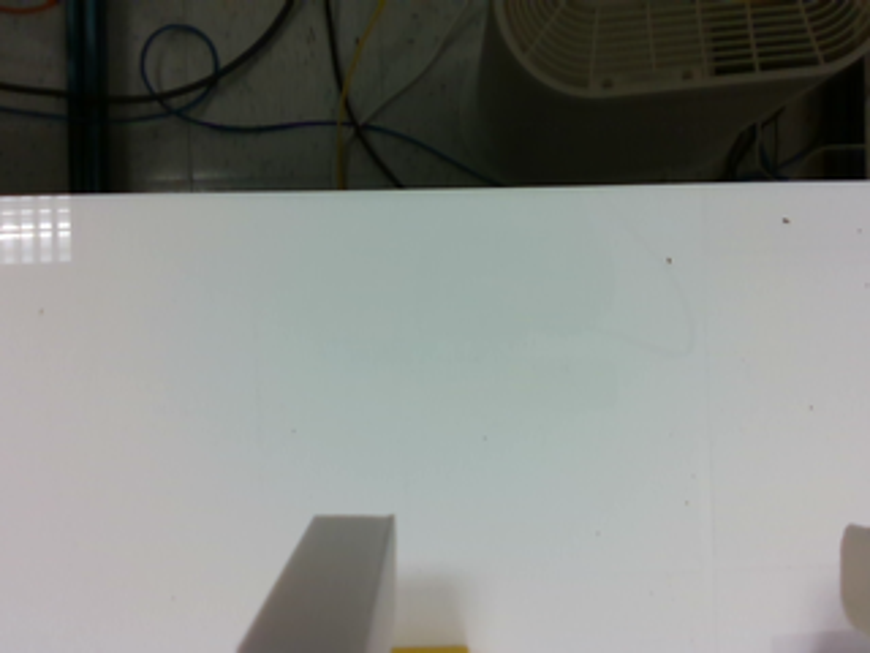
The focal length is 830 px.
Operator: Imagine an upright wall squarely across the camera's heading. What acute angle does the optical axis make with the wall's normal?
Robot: 89 deg
